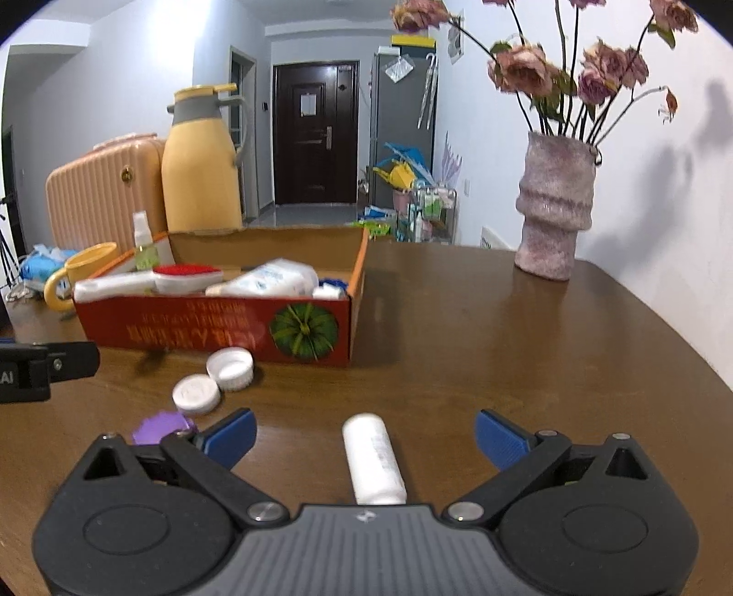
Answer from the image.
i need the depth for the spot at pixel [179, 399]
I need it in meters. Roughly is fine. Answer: approx. 0.24 meters
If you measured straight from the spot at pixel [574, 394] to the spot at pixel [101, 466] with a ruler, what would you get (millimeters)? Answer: approx. 336 millimeters
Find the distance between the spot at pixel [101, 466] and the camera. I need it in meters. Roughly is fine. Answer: approx. 0.07 meters
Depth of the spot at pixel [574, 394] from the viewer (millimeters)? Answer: approx. 271 millimeters
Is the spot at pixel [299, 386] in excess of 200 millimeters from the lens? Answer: yes
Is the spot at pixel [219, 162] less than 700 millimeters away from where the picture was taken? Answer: yes
